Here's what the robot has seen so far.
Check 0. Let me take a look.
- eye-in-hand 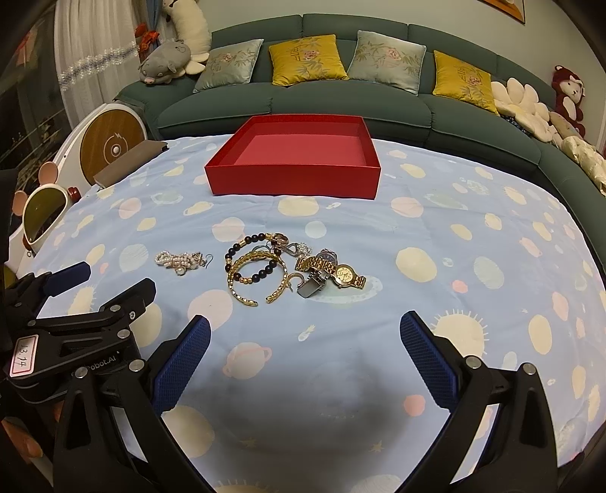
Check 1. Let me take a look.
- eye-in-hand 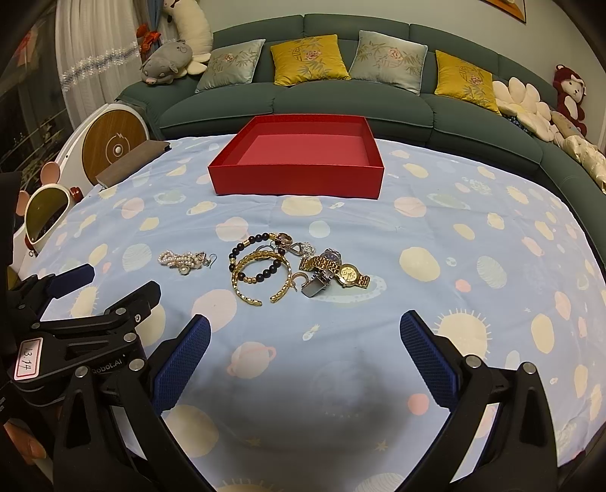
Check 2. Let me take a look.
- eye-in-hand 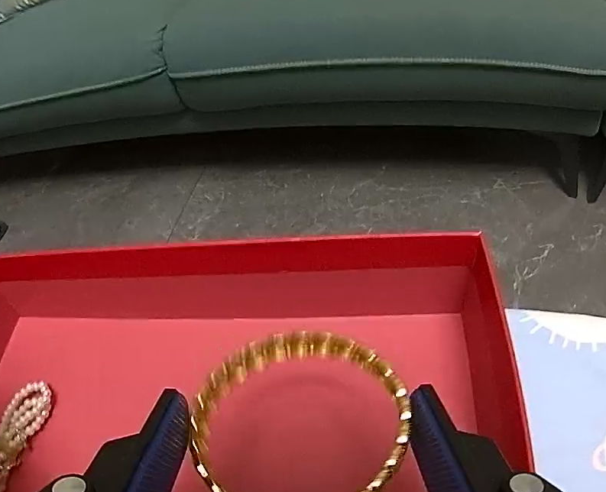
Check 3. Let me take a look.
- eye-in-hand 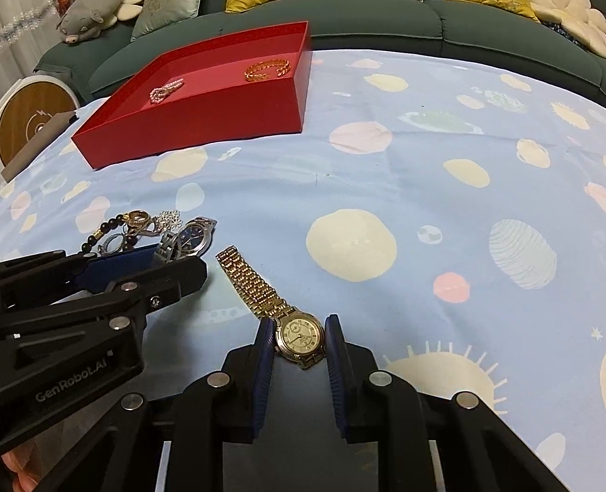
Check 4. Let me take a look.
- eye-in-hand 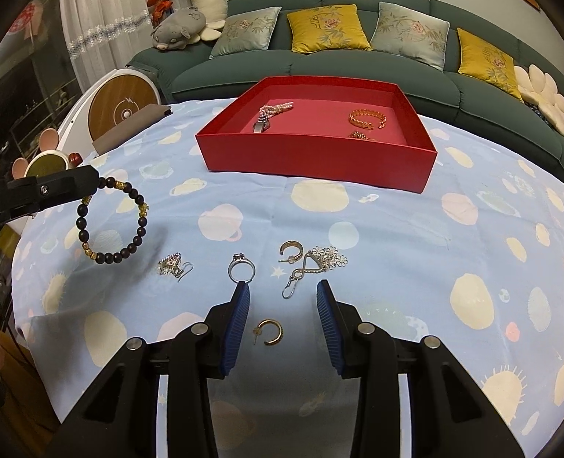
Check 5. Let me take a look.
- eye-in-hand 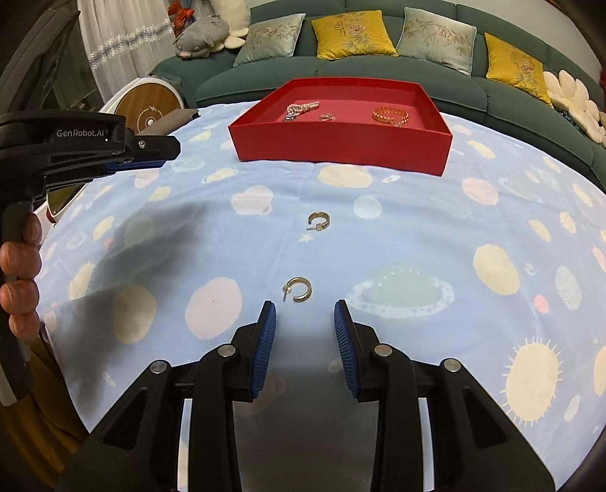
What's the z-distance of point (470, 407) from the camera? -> 4.4 centimeters
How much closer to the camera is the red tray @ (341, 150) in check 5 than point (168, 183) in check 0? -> 14.7 centimeters
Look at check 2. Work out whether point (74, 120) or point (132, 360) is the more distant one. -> Point (74, 120)
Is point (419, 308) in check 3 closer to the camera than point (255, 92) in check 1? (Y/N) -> Y
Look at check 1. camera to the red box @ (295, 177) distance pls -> 29.6 centimeters
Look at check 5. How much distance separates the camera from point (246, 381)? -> 6.3 centimeters
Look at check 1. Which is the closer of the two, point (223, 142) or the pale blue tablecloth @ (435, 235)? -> The pale blue tablecloth @ (435, 235)
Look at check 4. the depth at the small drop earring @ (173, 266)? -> 17.2 centimeters
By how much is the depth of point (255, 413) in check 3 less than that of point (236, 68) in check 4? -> 77.4 centimeters
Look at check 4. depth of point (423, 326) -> 11.9 centimeters
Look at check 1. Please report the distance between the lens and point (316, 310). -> 20.2 centimeters
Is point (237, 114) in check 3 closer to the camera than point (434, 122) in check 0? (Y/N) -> Y
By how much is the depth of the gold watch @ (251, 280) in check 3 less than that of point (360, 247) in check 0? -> 10.3 centimeters
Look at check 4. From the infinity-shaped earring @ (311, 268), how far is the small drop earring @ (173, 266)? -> 11.3 centimeters
